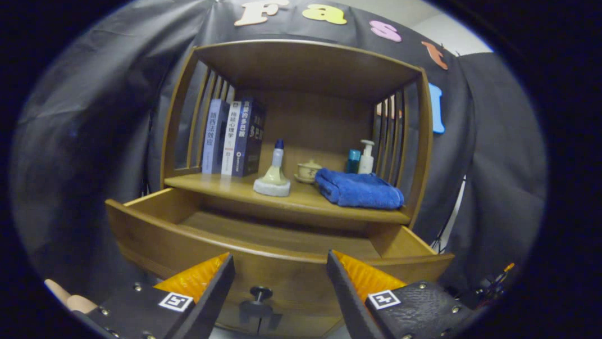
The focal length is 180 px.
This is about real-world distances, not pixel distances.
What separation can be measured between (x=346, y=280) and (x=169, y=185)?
384 millimetres

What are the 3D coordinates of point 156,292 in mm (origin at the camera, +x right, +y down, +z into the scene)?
(-73, 70, 50)

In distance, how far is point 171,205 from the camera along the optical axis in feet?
1.030

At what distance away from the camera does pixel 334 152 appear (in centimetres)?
64.4

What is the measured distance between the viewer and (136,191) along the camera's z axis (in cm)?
46.9

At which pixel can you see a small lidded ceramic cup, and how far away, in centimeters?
(308, 170), 52.7 centimeters

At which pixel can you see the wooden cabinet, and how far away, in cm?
(306, 66), 41.0 cm

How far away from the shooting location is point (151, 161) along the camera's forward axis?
20.87 inches

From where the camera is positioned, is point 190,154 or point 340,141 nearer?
point 190,154

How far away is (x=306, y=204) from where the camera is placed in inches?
12.79

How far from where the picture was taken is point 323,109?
0.631m

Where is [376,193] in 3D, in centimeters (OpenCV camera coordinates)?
(15.0, 5.0, 33.9)

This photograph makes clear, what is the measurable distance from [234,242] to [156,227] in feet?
0.348

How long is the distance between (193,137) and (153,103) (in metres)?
0.381

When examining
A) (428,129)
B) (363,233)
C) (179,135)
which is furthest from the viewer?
(179,135)

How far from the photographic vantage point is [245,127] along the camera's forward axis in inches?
19.06

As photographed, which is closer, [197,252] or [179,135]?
[197,252]

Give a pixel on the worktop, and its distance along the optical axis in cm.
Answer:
(234, 186), 36.7 cm

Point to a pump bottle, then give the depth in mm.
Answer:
[366, 156], 551 mm

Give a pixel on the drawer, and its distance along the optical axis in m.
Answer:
(279, 240), 0.368 m

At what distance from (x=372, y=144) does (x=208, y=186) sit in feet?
1.565

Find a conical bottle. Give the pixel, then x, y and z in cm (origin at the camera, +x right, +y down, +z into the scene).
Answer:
[273, 173], at (-5.4, 1.0, 36.6)

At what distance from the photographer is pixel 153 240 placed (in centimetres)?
16.2
